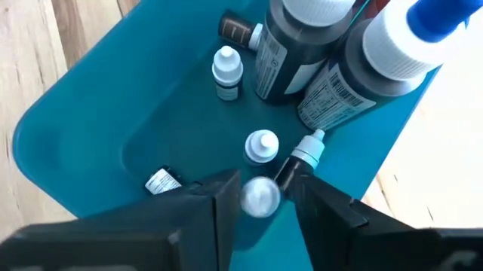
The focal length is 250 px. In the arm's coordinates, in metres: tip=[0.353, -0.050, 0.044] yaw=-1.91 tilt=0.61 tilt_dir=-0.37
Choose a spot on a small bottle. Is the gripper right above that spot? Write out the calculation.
Small bottle: at (227, 67)
Spot straight below the gripper: (269, 177)
Error right in the image ≈ -0.021 m
Error up in the image ≈ 0.059 m
Image right, in the arm's axes = (cos(yaw), sin(yaw)) = (cos(-1.91), sin(-1.91)) = (-0.333, -0.943)
Image up, in the arm's axes = (-sin(yaw), cos(yaw)) = (0.943, -0.333)
Move = error right × image right + error up × image up = -0.021 × (-0.333, -0.943) + 0.059 × (0.943, -0.333) = (0.063, 0.000) m
Target = tip + move = (0.353, -0.050) + (0.063, 0.000) = (0.416, -0.050) m
Distance to move = √(0.063² + 0.000²) = 0.063 m
Lined up (within 0.02 m)? 0.063 ≥ 0.02, so no
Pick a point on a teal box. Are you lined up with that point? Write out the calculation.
Teal box: at (131, 116)
Spot straight below the gripper: (269, 177)
Error right in the image ≈ -0.081 m
Error up in the image ≈ 0.040 m
Image right, in the arm's axes = (cos(yaw), sin(yaw)) = (cos(-1.91), sin(-1.91)) = (-0.333, -0.943)
Image up, in the arm's axes = (-sin(yaw), cos(yaw)) = (0.943, -0.333)
Move = error right × image right + error up × image up = -0.081 × (-0.333, -0.943) + 0.040 × (0.943, -0.333) = (0.065, 0.063) m
Target = tip + move = (0.353, -0.050) + (0.065, 0.063) = (0.418, 0.013) m
Distance to move = √(0.065² + 0.063²) = 0.091 m
Lined up (within 0.02 m)? 0.091 ≥ 0.02, so no
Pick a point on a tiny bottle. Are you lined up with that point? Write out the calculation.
Tiny bottle: at (238, 31)
Spot straight below the gripper: (269, 177)
Error right in the image ≈ -0.015 m
Error up in the image ≈ 0.097 m
Image right, in the arm's axes = (cos(yaw), sin(yaw)) = (cos(-1.91), sin(-1.91)) = (-0.333, -0.943)
Image up, in the arm's axes = (-sin(yaw), cos(yaw)) = (0.943, -0.333)
Move = error right × image right + error up × image up = -0.015 × (-0.333, -0.943) + 0.097 × (0.943, -0.333) = (0.096, -0.018) m
Target = tip + move = (0.353, -0.050) + (0.096, -0.018) = (0.449, -0.068) m
Distance to move = √(0.096² + (-0.018)²) = 0.098 m
Lined up (within 0.02 m)? 0.098 ≥ 0.02, so no
